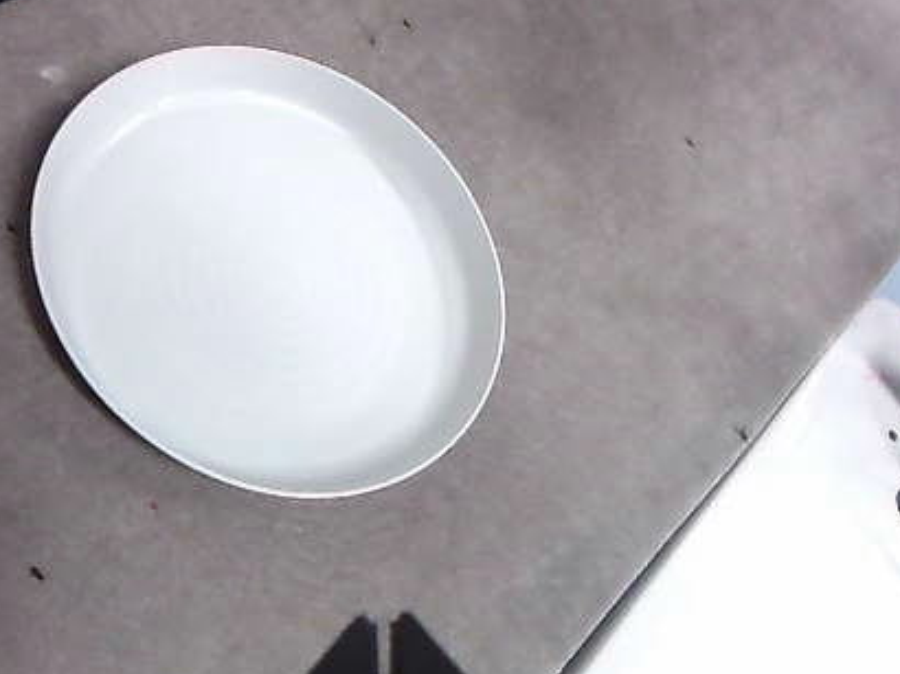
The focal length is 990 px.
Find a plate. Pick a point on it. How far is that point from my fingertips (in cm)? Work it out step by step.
Where the fingertips would meet: at (393, 644), depth ≈ 12.3 cm
Plate: at (264, 271), depth ≈ 38.8 cm
Ahead = object depth - fingertip depth = 38.8 - 12.3 = 26.5 cm
Right of the fingertips ≈ -4.8 cm
Down from the fingertips ≈ -8.2 cm
Straight-line distance = sqrt(ahead^2 + right^2 + down^2) = sqrt(26.5^2 + (-4.8)^2 + (-8.2)^2) = 28.2 cm
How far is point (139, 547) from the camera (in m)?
0.336
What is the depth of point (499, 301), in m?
0.415
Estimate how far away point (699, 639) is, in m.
0.421
